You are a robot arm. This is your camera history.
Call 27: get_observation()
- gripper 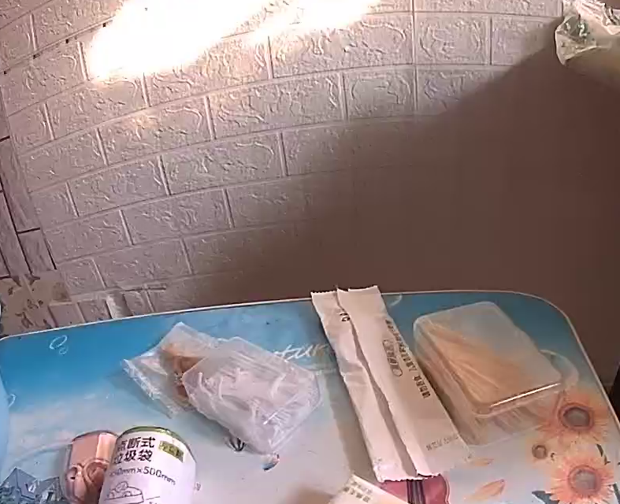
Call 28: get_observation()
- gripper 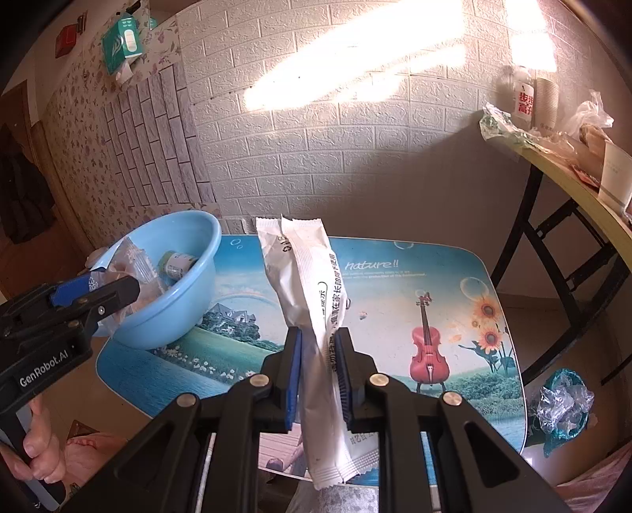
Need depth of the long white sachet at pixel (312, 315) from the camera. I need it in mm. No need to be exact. 120
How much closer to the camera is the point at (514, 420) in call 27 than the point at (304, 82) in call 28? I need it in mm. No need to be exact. 273
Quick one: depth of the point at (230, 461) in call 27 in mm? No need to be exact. 255
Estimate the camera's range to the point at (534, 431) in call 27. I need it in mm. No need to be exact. 235
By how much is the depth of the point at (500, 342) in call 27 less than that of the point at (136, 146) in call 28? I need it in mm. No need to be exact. 473
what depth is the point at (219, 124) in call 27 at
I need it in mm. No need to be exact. 711
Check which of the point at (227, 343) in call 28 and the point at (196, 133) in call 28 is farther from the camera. point at (196, 133) in call 28
